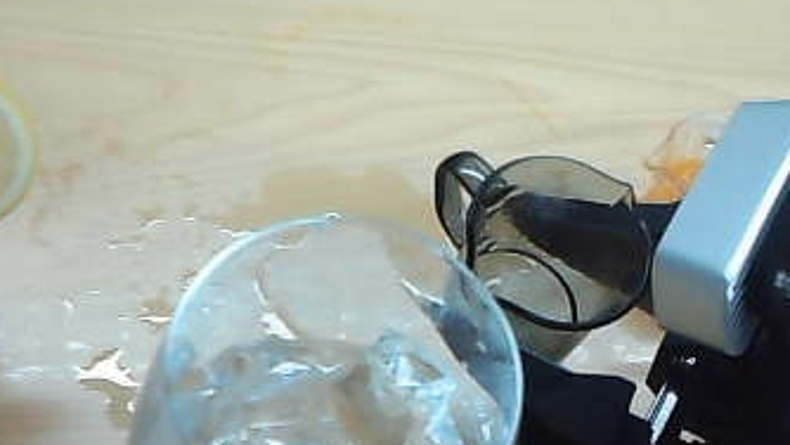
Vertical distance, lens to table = 14 inches
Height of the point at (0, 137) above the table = 4 inches
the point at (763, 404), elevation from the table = 5 inches
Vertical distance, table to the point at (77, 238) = 0 inches
